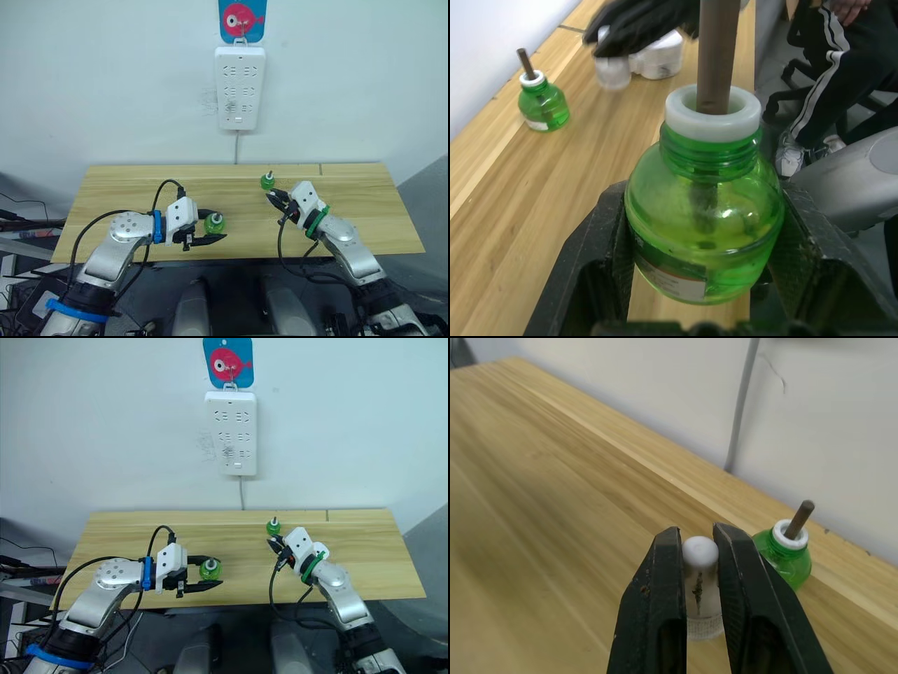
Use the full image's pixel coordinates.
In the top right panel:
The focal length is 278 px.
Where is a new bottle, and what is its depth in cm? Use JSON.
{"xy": [703, 217], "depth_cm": 6.3}
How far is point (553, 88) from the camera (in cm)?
26.6
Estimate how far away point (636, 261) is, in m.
0.077
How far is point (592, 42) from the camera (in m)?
0.189
